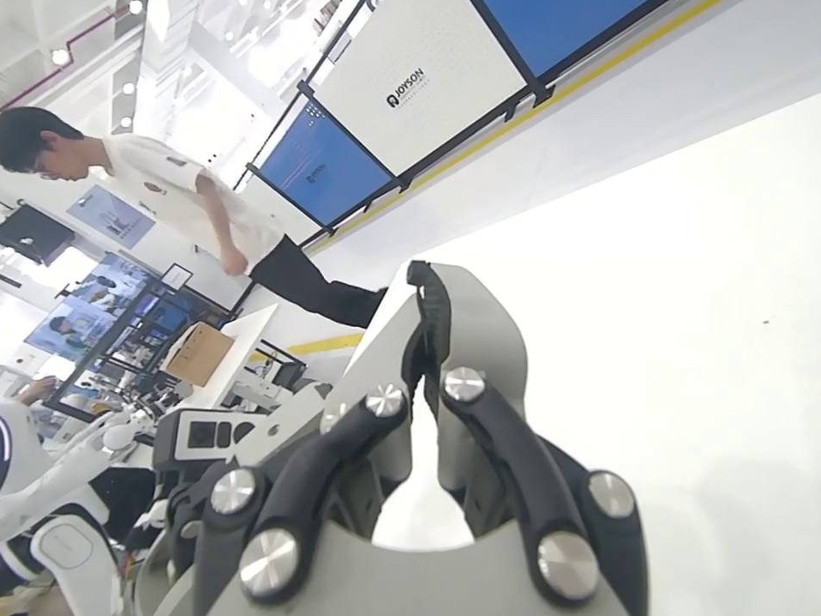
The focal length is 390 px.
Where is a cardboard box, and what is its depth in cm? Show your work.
Position in the image: (200, 348)
Edges: (180, 378), (213, 328)
Size in pixels = √((213 - 180)² + (378 - 328)²) = 60 px
Real size ≈ 24.2 cm
Distance from the camera = focal length × real size / size in pixels = 390 × 24.2 / 60 = 157.3 cm
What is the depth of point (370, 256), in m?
2.868
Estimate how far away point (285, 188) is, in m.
3.845
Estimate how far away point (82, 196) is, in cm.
443.5
